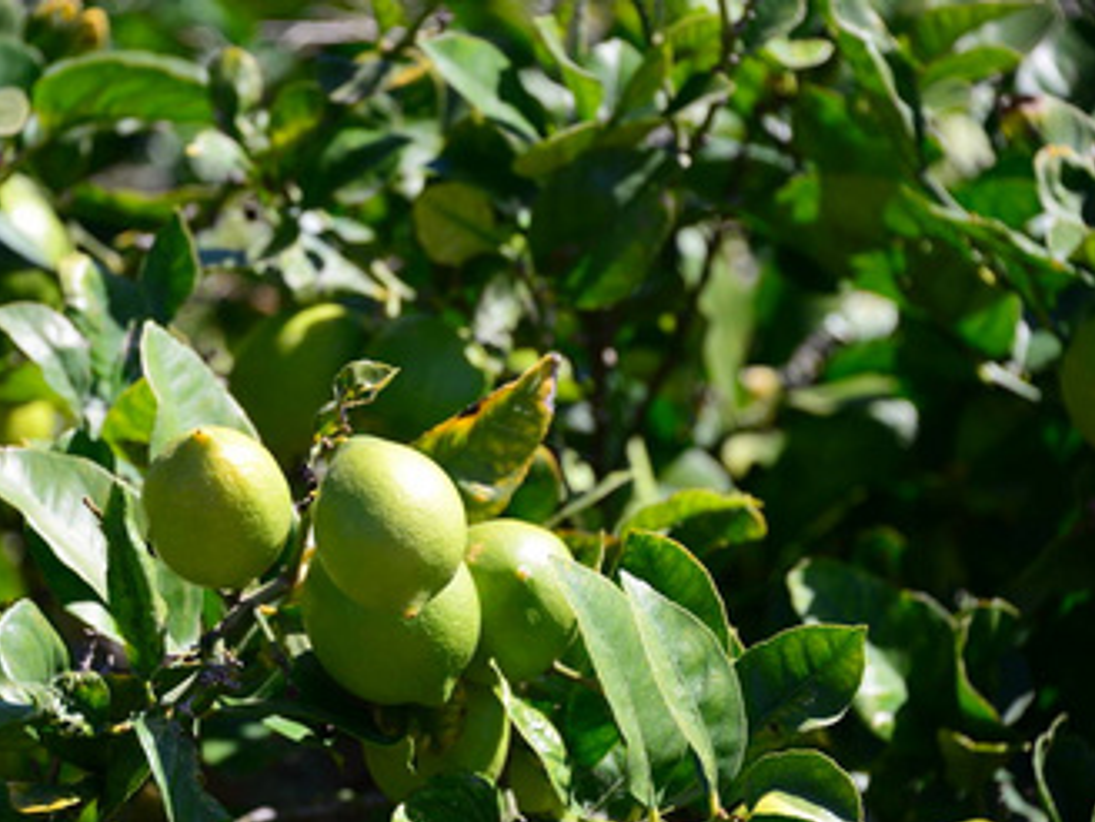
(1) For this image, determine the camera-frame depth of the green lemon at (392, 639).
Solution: 828 millimetres.
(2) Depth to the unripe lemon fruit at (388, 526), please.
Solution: 786 millimetres.
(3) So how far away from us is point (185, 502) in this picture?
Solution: 808 millimetres.
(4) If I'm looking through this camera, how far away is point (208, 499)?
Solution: 809 millimetres.
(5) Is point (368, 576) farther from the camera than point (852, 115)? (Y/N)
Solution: N.
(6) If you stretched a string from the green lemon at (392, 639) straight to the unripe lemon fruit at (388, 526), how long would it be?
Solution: 57 millimetres.
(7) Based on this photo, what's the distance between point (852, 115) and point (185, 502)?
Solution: 468 millimetres.
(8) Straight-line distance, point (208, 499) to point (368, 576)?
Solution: 61 millimetres.
